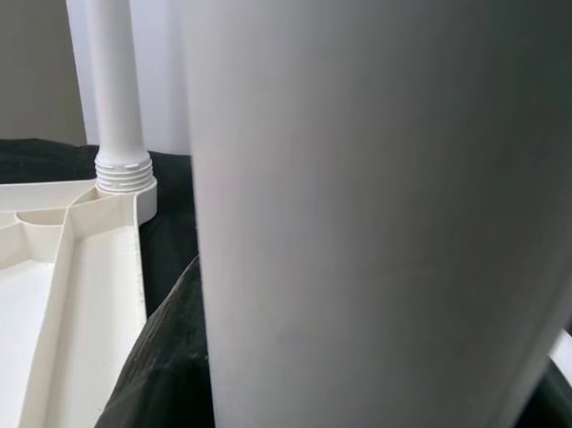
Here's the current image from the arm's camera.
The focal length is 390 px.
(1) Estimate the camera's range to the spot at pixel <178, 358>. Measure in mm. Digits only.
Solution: 61
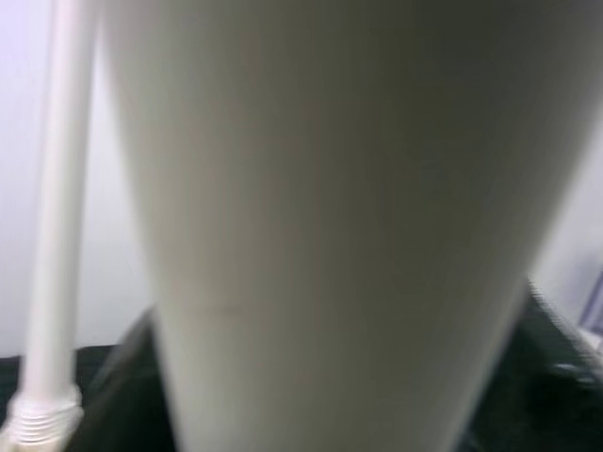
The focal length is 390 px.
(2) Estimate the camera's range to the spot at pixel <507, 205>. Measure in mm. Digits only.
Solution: 49
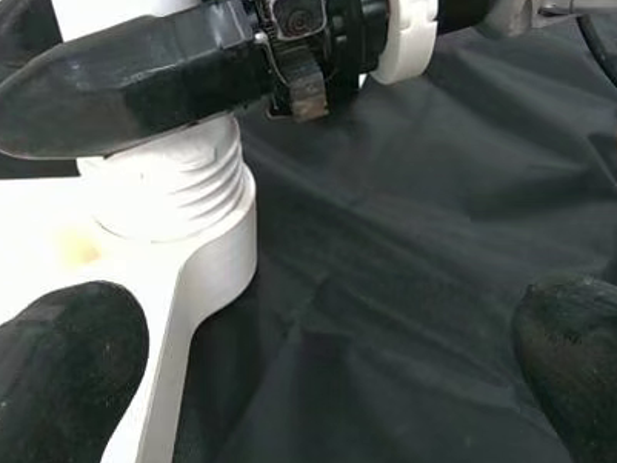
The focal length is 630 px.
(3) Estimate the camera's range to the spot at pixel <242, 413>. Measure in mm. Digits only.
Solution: 182
